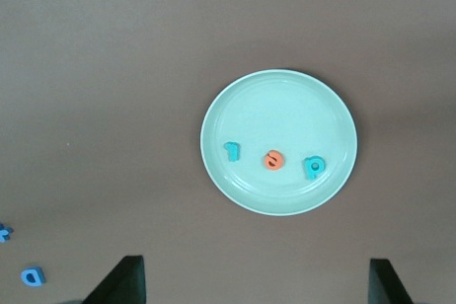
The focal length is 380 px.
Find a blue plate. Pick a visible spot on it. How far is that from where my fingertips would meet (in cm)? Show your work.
Where the fingertips would meet: at (260, 266), depth ≈ 16.4 cm
Blue plate: at (273, 112), depth ≈ 49.2 cm
Ahead = object depth − fingertip depth = 49.2 − 16.4 = 32.8 cm
Right of the fingertips ≈ -0.4 cm
Down from the fingertips ≈ -8.0 cm
Distance = √(ahead² + right² + down²) = √(32.8² + (-0.4)² + (-8.0)²) = 33.8 cm
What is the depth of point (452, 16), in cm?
44.7
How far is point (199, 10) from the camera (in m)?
0.457
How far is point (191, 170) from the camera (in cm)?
52.6
